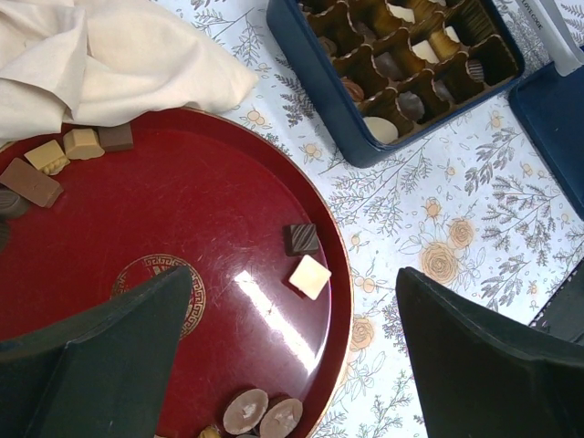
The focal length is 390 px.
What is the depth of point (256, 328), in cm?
31.3
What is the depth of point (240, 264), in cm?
32.0
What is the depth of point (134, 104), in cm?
28.1
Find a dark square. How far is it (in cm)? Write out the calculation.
Position in the image: (301, 239)
Opposite edges: (285, 241), (318, 238)
Size in pixels = sqrt((318 - 285)^2 + (241 - 238)^2) = 33 px
Physical size: about 2.7 cm
Distance from the camera = focal length * physical size / size in pixels = 390 * 2.7 / 33 = 31.9 cm
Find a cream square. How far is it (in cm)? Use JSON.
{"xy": [309, 276], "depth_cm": 31.7}
